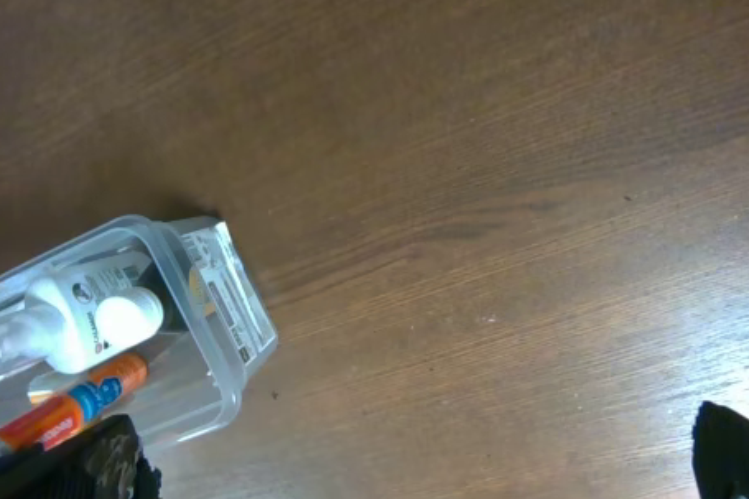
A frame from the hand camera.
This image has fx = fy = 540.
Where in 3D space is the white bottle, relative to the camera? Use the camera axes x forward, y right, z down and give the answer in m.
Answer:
(0.306, -0.191, 0.049)
